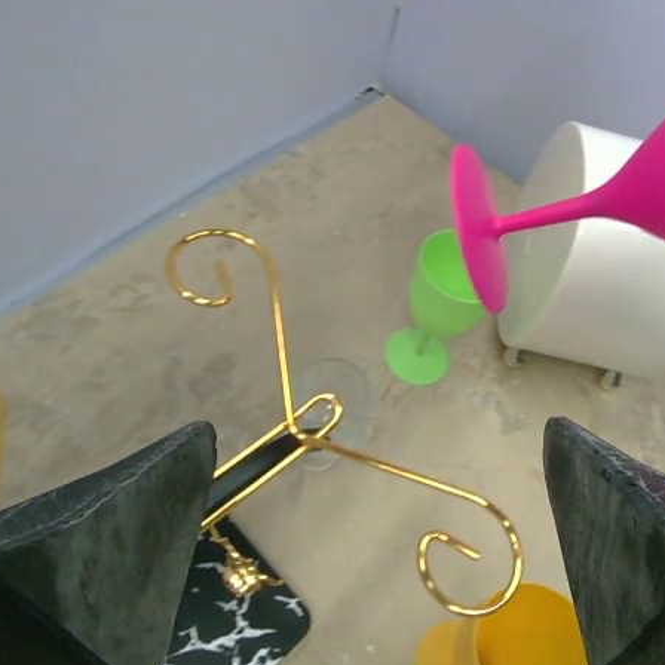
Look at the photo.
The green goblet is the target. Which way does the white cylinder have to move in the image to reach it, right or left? left
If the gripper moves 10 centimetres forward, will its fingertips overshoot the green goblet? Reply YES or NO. NO
